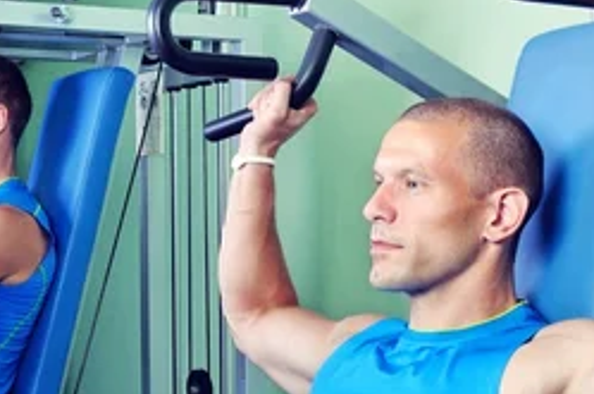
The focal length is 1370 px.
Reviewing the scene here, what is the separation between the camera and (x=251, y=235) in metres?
1.89

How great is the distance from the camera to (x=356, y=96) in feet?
10.3

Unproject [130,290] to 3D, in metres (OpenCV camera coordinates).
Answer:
(-0.51, 0.28, 4.11)

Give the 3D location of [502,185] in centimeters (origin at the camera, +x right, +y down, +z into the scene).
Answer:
(23, -1, 156)

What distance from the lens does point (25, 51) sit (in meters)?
2.60

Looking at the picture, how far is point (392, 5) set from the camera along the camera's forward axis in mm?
3009

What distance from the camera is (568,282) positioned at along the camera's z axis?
152cm

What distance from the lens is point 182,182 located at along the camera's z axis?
150 inches

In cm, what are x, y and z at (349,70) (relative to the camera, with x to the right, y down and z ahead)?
(12, -29, 316)

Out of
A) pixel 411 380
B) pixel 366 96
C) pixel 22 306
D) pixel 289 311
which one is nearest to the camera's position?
pixel 411 380

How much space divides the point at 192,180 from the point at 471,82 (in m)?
1.95

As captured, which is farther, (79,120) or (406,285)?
(79,120)

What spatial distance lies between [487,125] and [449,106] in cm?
5

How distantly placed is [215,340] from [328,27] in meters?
2.03

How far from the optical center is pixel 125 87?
8.12ft

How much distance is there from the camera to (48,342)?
239cm

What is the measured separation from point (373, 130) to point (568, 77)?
1.42 meters

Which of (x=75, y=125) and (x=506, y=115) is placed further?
(x=75, y=125)

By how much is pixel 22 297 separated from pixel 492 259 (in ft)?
3.59

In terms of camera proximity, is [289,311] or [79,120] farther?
[79,120]

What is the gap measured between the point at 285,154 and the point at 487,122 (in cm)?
183

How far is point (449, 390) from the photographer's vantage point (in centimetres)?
145

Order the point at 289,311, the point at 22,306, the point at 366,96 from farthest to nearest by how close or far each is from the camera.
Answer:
the point at 366,96, the point at 22,306, the point at 289,311
